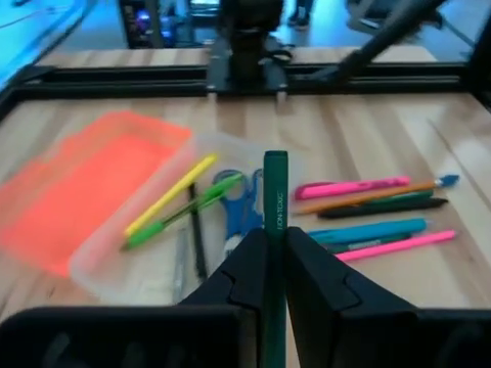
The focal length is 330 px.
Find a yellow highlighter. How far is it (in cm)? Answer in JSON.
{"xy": [182, 184], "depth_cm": 34.7}
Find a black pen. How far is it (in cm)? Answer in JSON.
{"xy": [349, 211], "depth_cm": 34.4}
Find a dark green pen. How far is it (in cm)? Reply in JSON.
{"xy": [276, 157], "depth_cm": 9.9}
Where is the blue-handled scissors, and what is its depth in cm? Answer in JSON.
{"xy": [243, 218], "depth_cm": 33.0}
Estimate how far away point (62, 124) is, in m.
0.475
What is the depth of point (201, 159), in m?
0.378
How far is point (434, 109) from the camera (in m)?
0.492
